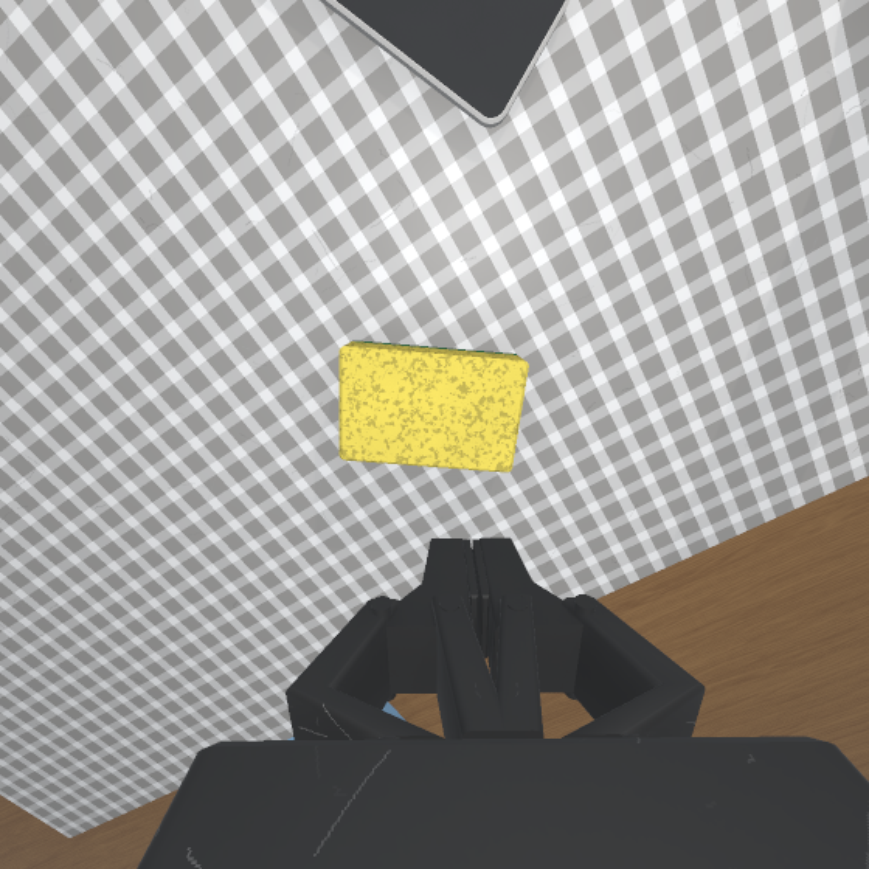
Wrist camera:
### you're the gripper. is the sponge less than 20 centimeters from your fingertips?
yep

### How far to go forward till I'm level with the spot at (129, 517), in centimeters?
16.0

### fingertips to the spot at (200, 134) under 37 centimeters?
yep

